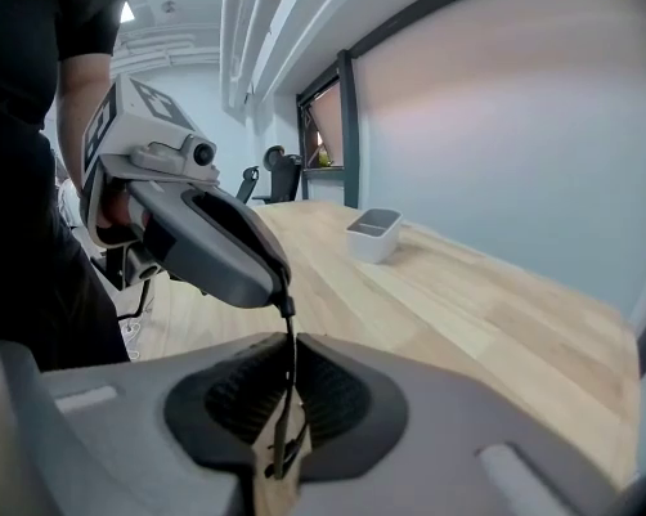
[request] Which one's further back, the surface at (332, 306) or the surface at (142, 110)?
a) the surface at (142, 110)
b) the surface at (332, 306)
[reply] b
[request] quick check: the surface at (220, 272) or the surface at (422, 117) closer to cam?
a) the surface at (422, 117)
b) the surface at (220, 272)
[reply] b
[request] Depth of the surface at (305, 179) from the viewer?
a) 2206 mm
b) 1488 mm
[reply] a
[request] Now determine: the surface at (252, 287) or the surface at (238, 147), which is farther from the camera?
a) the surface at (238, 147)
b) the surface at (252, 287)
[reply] a
